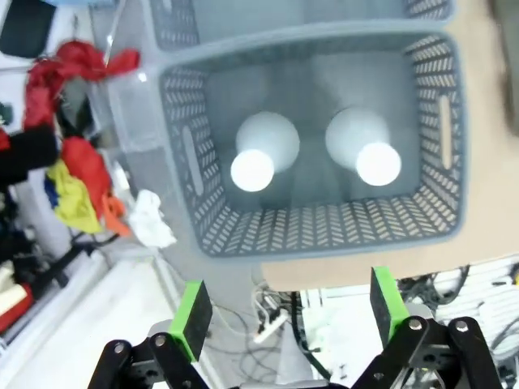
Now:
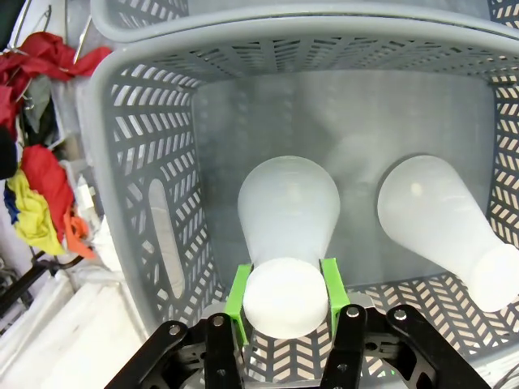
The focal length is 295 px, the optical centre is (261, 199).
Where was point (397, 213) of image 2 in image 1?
[335, 144]
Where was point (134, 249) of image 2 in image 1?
[175, 157]
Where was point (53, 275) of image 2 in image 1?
[89, 255]
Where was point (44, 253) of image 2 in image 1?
[83, 233]
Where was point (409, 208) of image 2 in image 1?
[340, 139]
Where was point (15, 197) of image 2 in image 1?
[56, 184]
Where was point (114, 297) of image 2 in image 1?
[148, 270]
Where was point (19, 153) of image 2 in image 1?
[58, 145]
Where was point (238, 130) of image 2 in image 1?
[234, 101]
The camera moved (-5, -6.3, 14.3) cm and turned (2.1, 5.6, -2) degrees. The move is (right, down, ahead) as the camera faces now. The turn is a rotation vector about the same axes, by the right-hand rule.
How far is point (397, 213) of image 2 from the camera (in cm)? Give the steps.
Match in image 1: (335, 144)
Lens distortion: too large to triangulate
Depth by eye ≈ 21.8 cm
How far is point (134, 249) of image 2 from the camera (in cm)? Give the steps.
Match in image 1: (175, 157)
Lens distortion: too large to triangulate
Depth by eye ≈ 14.4 cm
